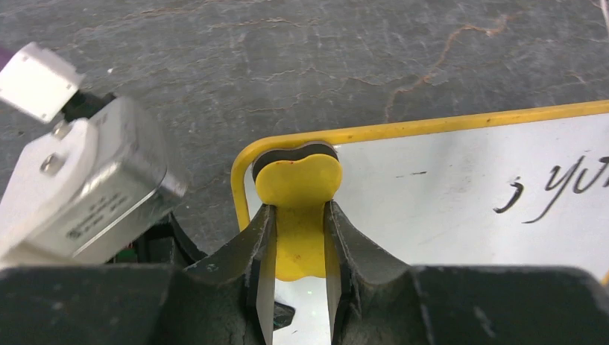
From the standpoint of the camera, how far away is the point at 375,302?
0.160 feet

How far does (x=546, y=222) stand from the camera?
0.699 ft

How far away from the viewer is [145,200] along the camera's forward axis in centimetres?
10.3

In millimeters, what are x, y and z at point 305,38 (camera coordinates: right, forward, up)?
(1, 326, 136)

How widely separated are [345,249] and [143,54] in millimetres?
304

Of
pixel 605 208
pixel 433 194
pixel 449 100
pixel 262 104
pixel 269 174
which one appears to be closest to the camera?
pixel 269 174

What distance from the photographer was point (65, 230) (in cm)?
9.6

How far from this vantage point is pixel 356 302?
0.065 meters

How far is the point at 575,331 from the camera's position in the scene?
0.031 m

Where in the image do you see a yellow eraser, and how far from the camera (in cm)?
[298,178], 13.6 cm

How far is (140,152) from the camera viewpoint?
0.313ft

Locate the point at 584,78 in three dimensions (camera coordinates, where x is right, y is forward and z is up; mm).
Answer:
(313, 356, 105)

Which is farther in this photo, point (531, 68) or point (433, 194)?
point (531, 68)

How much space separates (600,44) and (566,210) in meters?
0.285

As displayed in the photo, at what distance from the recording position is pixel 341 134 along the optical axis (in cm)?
16.1

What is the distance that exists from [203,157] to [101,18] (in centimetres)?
16.9

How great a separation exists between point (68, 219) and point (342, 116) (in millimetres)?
258

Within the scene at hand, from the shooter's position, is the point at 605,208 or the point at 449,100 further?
the point at 449,100
